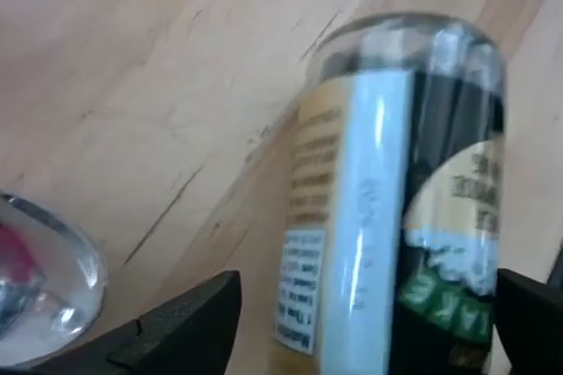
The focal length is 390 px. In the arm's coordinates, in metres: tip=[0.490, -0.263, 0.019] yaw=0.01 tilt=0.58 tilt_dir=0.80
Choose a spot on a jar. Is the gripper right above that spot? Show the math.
Jar: pixel (404, 202)
Going straight down, the gripper lands at: (365, 285)
Gap right in the picture ≈ -0.008 m, ignoring height (the point only appears right of the landing spot because of the viewpoint)
Gap up in the picture ≈ 0.020 m
Picture right, in the arm's axes = (cos(yaw), sin(yaw)) = (cos(0.01), sin(0.01)) = (1.000, 0.010)
Picture up, in the arm's axes = (-sin(yaw), cos(yaw)) = (-0.010, 1.000)
Move = gap right · picture right + gap up · picture up = -0.008 · (1.000, 0.010) + 0.020 · (-0.010, 1.000) = (-0.008, 0.020) m
Target = tip + move = (0.490, -0.263) + (-0.008, 0.020) = (0.482, -0.243) m
Length of the move = √((-0.008)² + 0.020²) = 0.022 m
Lined up (within 0.02 m)? 0.022 ≥ 0.02, so no
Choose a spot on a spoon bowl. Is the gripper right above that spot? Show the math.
Spoon bowl: pixel (5, 280)
Going straight down, the gripper lands at: (365, 285)
Gap right in the picture ≈ -0.083 m
Gap up in the picture ≈ 0.005 m
Picture right, in the arm's axes = (cos(yaw), sin(yaw)) = (cos(0.01), sin(0.01)) = (1.000, 0.010)
Picture up, in the arm's axes = (-sin(yaw), cos(yaw)) = (-0.010, 1.000)
Move = gap right · picture right + gap up · picture up = -0.083 · (1.000, 0.010) + 0.005 · (-0.010, 1.000) = (-0.083, 0.004) m
Target = tip + move = (0.490, -0.263) + (-0.083, 0.004) = (0.407, -0.259) m
Length of the move = √((-0.083)² + 0.004²) = 0.083 m
Lined up (within 0.02 m)? 0.083 ≥ 0.02, so no
